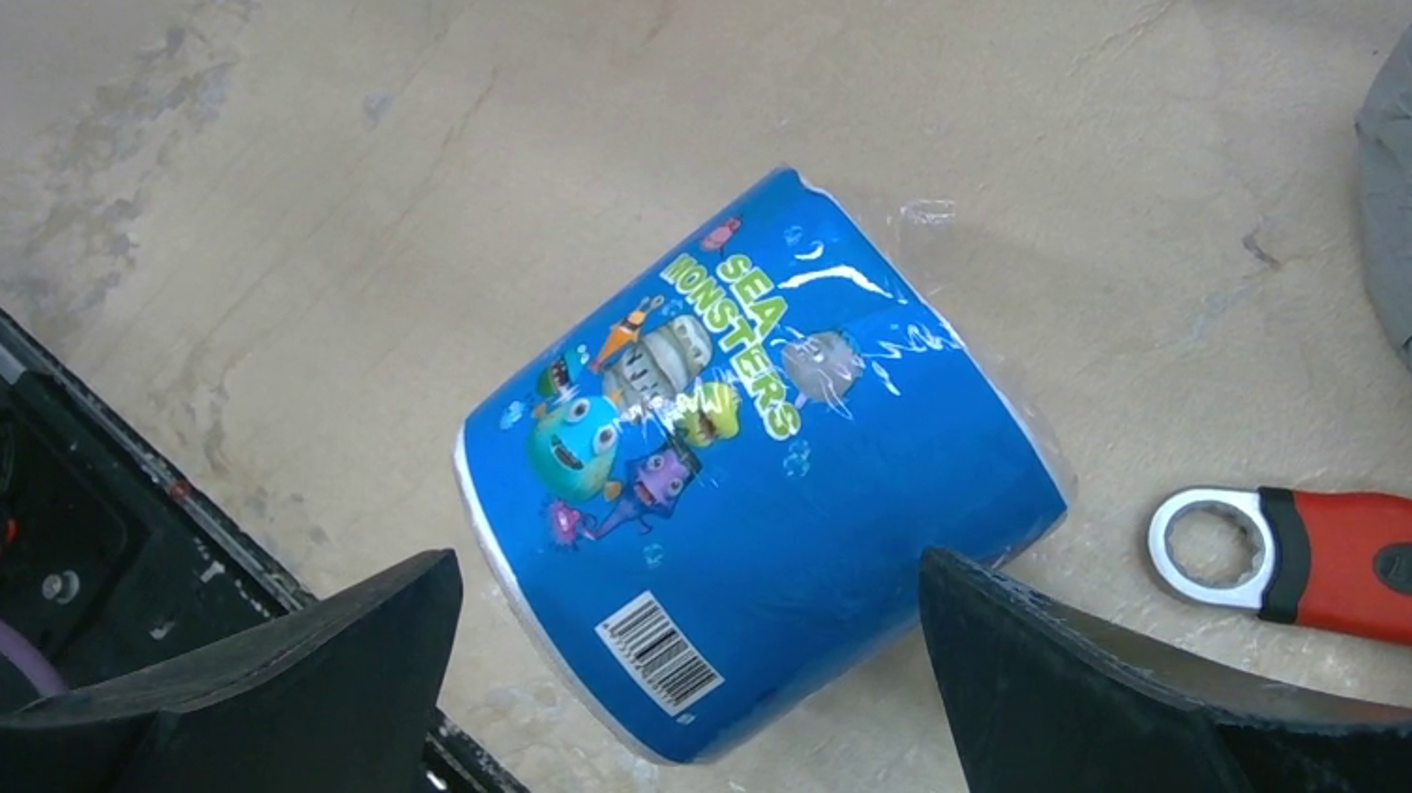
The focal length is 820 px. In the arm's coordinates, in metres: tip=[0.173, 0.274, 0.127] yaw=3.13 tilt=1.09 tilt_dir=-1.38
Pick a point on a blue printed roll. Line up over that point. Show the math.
Blue printed roll: pixel (760, 435)
Where the gripper would land: (702, 562)
Gap right in the picture ≈ 0.013 m
Gap up in the picture ≈ 0.023 m
Picture right, in the arm's axes = (cos(yaw), sin(yaw)) = (cos(3.13), sin(3.13)) = (-1.000, 0.012)
Picture up, in the arm's axes = (-sin(yaw), cos(yaw)) = (-0.012, -1.000)
Move = gap right · picture right + gap up · picture up = 0.013 · (-1.000, 0.012) + 0.023 · (-0.012, -1.000) = (-0.013, -0.023) m
Target = tip + move = (0.173, 0.274) + (-0.013, -0.023) = (0.160, 0.251) m
Distance to move = √((-0.013)² + (-0.023)²) = 0.026 m
Lined up already (within 0.02 m)? 0.026 ≥ 0.02, so no
